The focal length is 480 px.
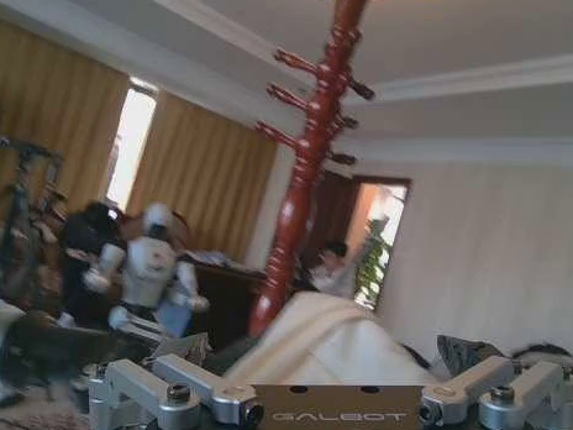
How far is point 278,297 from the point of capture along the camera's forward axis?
108.2cm

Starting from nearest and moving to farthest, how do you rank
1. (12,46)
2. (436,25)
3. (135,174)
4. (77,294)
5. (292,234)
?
1. (292,234)
2. (436,25)
3. (77,294)
4. (12,46)
5. (135,174)

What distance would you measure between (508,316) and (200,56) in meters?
3.489

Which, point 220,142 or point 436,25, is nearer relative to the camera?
point 436,25

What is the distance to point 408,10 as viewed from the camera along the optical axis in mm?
2862

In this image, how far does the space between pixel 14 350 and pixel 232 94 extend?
4.807 metres

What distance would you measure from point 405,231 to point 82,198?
3278 millimetres

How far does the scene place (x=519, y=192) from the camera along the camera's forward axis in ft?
13.138

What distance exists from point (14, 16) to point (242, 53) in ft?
6.366

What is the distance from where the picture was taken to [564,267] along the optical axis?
3535 millimetres

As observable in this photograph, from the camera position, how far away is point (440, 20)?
112.80 inches

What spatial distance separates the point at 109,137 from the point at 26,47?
1.068 metres

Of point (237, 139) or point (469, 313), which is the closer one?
point (469, 313)

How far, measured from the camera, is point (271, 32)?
3.768 meters

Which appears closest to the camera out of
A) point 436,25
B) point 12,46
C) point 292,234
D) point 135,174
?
point 292,234

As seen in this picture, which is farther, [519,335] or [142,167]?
[142,167]

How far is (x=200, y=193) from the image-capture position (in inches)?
218.49

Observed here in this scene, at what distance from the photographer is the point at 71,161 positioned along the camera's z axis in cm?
483.6

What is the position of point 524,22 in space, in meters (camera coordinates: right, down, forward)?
(1.304, -1.054, 2.640)

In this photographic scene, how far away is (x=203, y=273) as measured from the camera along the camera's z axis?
3.460m

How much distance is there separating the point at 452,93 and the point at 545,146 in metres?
1.037

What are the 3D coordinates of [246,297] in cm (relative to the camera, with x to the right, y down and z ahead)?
(-31.2, 64.1, 375.3)

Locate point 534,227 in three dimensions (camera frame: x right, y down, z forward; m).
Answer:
(1.988, 0.105, 3.817)
